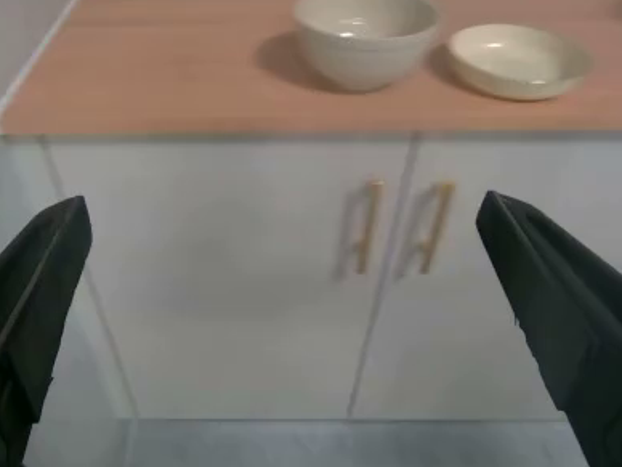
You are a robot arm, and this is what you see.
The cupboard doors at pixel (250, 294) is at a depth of 71.0 centimetres.
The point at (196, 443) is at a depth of 105.2 centimetres.
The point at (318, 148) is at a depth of 53.7 centimetres.
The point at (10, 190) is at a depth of 50.0 centimetres.
